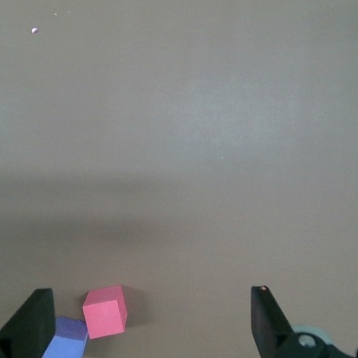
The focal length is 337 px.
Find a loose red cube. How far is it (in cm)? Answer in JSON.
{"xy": [106, 312], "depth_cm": 55.5}
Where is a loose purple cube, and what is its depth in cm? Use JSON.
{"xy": [66, 343], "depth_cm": 56.1}
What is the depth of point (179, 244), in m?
0.608
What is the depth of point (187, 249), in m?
0.609
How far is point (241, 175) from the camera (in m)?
0.598
